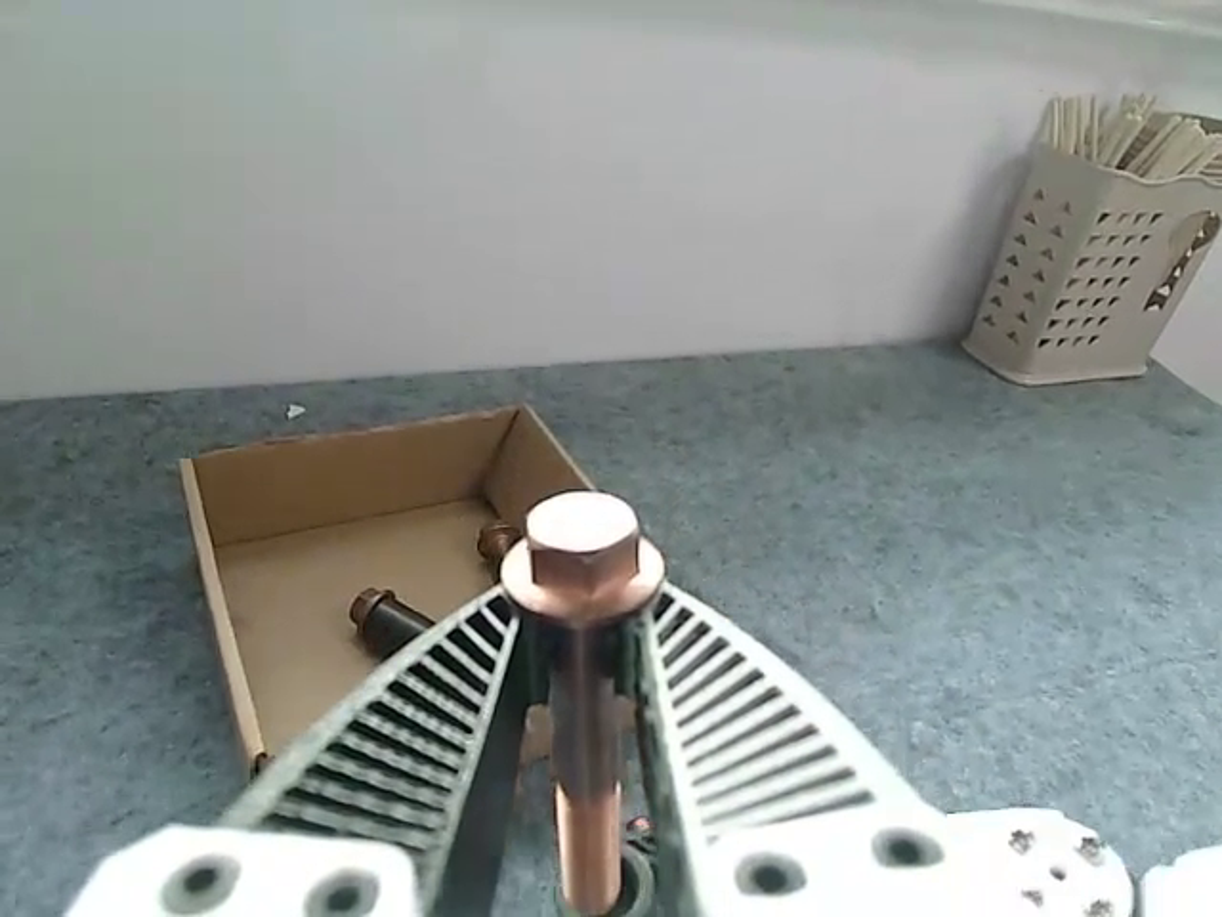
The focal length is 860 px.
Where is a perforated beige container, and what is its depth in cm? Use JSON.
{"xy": [1104, 247], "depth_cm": 56.8}
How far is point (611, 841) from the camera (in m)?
0.145
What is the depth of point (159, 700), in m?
0.311
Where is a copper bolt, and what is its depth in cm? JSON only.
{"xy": [583, 572], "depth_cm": 11.3}
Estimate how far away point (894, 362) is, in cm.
63.0
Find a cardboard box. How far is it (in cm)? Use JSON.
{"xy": [308, 520], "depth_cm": 38.2}
